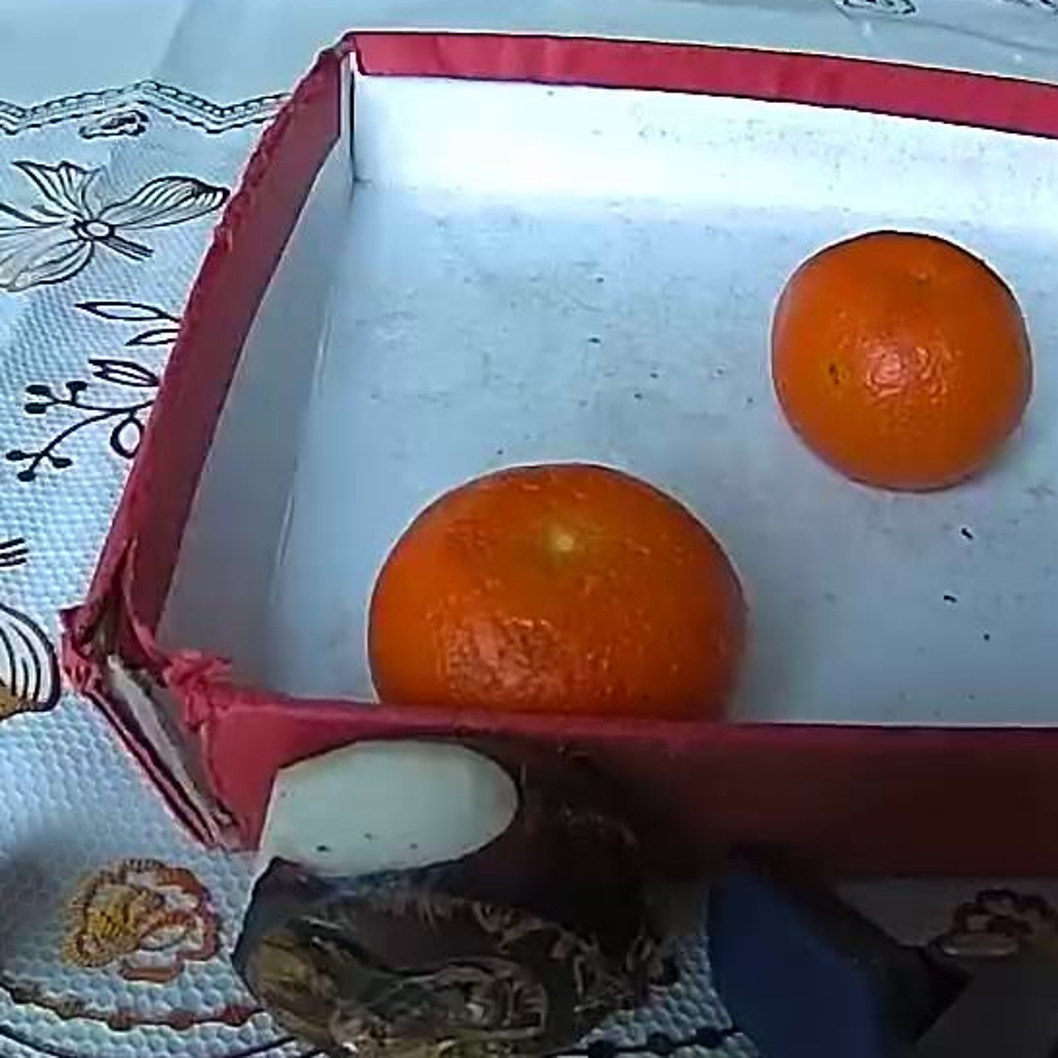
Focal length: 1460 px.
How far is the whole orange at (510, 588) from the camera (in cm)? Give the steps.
True size ≈ 4.3 cm
Edges: (374, 588), (739, 588)
Apparent size = 739 - 374 = 365 px
Distance from the camera = focal length × true size / apparent size = 1460 × 4.3 / 365 = 17.2 cm
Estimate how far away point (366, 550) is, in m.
0.21
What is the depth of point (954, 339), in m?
0.21
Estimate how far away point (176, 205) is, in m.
0.31
